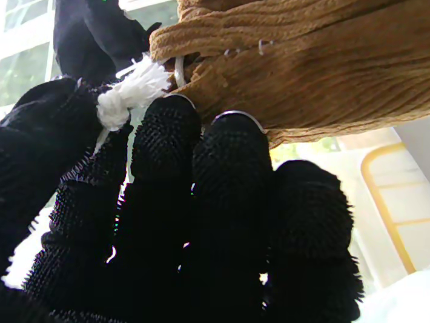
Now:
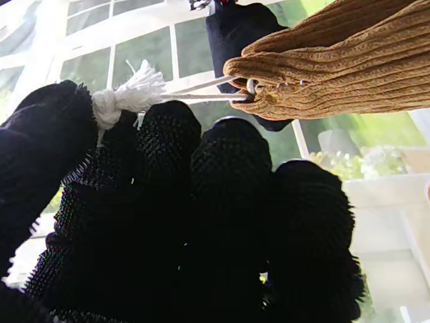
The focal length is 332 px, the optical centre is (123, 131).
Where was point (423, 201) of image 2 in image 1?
[356, 177]
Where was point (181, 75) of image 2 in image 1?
hidden
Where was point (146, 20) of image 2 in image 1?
hidden
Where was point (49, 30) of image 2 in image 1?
out of view
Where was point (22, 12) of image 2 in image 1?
out of view
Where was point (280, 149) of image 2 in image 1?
hidden
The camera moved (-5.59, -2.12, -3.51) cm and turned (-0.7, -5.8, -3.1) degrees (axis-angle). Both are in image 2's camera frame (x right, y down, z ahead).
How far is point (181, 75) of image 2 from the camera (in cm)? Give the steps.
Same point in image 1: hidden, so can't triangulate
Estimated depth ≈ 74.0 cm
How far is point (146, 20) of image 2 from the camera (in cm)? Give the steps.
Same point in image 1: hidden, so can't triangulate
Estimated depth ≈ 89.9 cm
